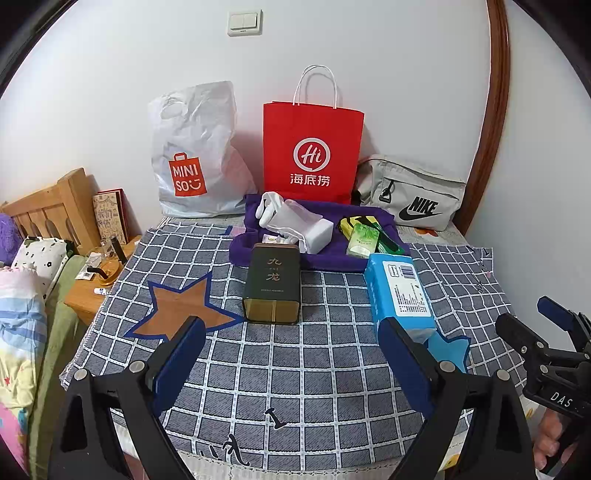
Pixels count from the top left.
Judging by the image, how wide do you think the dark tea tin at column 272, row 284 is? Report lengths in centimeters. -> Just about 8 centimeters.
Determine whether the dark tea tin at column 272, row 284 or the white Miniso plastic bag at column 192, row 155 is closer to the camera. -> The dark tea tin is in front.
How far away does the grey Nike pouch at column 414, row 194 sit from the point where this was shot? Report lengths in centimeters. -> Looks like 52 centimeters.
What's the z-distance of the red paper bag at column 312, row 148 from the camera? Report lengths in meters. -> Close to 0.48 meters.
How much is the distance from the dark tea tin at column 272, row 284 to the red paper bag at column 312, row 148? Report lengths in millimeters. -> That's roughly 339 millimeters.
